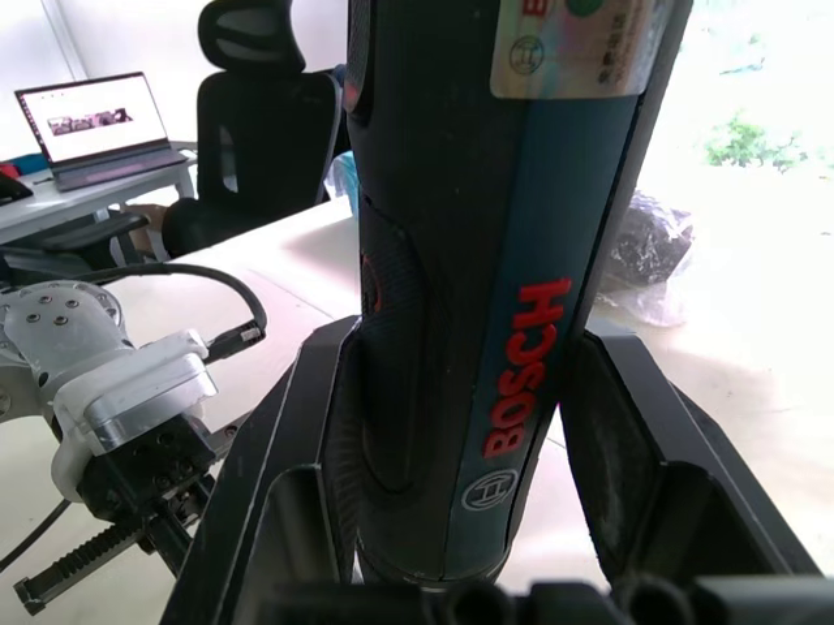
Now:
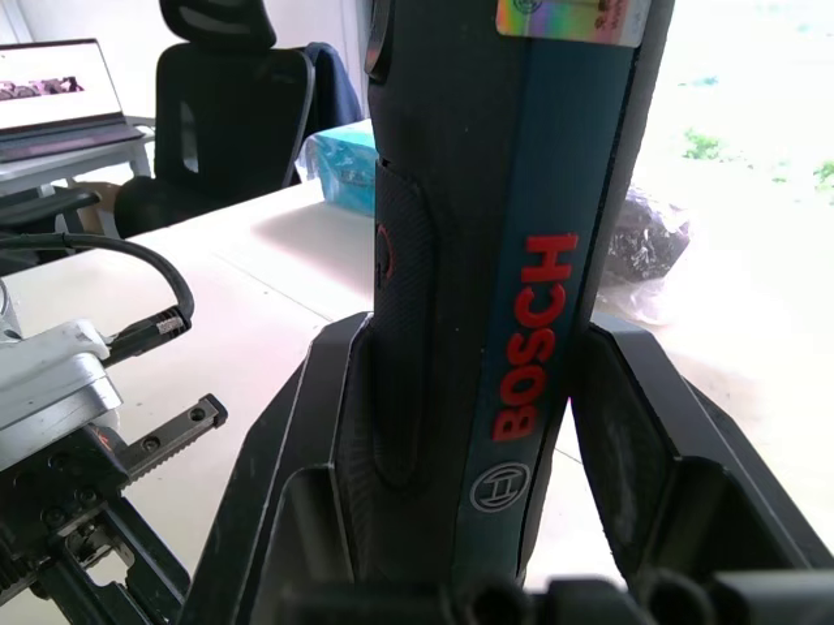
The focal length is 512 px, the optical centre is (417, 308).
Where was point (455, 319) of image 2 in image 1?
moved
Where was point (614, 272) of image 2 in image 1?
[620, 277]
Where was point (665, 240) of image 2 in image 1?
[668, 245]
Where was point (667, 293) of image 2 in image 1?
[671, 295]
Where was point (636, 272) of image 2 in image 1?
[641, 277]
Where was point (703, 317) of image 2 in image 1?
[711, 317]
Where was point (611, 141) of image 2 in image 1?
on the gripper
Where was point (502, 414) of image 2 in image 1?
on the gripper
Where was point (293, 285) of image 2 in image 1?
[323, 298]
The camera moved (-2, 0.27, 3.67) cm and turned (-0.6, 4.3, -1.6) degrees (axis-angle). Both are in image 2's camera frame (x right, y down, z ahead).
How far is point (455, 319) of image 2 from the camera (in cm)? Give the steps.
Match in image 1: it moved, so can't triangulate
Estimated depth ≈ 7.1 cm
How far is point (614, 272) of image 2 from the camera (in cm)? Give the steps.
Match in image 1: (620, 277)
Lens distortion: small
Without the rotation = (620, 277) rotated by (0.6, -4.3, 1.6) degrees = (578, 278)
Disparity in x = 578 - 614 = -36 px
Pixels from centre = 578 - 417 = 161 px
Depth = (focal length × move right - pixels from centre × move ahead) / disparity = (512 × (-2) - 161 × 3.67) / (-36) = (-1024 - 590.87) / (-36) = -1614.87 / (-36) = 44.9 cm
